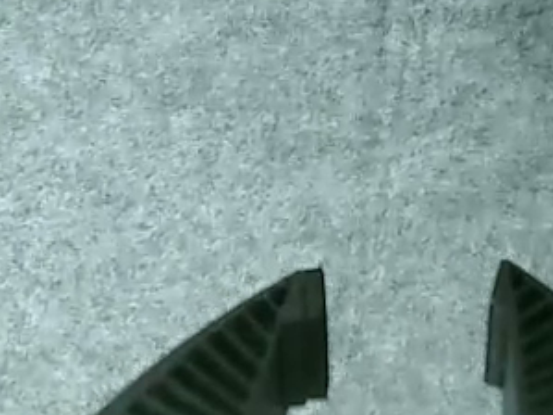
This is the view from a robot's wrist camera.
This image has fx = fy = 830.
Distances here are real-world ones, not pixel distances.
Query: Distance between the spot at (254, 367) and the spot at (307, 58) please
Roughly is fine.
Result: 6 inches
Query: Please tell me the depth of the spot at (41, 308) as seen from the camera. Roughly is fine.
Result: 11 inches
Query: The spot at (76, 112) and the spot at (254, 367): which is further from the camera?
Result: the spot at (76, 112)
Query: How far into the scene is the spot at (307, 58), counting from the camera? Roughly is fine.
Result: 10 inches
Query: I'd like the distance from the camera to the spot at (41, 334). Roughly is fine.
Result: 11 inches
